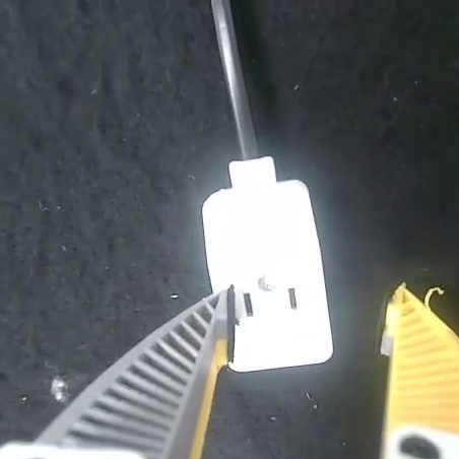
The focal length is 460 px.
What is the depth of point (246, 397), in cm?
15.6
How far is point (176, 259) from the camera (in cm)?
14.5
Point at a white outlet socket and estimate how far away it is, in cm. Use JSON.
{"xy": [264, 266], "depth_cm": 12.6}
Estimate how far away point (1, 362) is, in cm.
15.6
